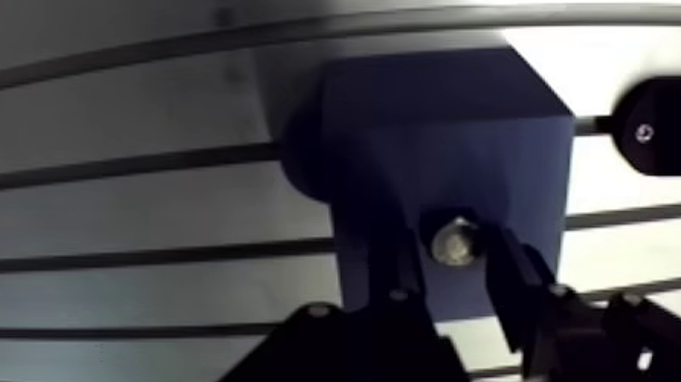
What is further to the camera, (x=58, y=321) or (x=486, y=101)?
(x=58, y=321)

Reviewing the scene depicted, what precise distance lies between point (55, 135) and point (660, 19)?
0.269m

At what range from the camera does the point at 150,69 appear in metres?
0.224

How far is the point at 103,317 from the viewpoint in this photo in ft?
0.959

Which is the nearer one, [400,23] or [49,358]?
[400,23]

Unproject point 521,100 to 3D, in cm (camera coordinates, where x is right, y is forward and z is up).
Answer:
(5.5, 17.2, 2.8)

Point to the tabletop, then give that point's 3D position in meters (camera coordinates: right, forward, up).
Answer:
(87,101), at (-0.107, 0.231, 0.038)

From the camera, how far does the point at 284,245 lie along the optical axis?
27.4 centimetres

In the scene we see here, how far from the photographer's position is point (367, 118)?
0.555 ft

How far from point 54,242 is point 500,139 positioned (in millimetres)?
219

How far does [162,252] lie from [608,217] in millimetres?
218

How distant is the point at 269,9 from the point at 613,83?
14.4 cm

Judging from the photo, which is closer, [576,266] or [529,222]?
[529,222]

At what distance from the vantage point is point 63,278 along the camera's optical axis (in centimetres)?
28.0

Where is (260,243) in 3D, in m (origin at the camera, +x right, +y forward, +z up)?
(-0.038, 0.274, -0.025)

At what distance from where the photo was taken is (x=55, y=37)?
0.215 m

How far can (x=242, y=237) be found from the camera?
0.266 metres

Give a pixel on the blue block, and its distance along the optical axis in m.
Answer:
(446,132), 0.163 m

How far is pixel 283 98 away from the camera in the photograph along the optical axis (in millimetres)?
231
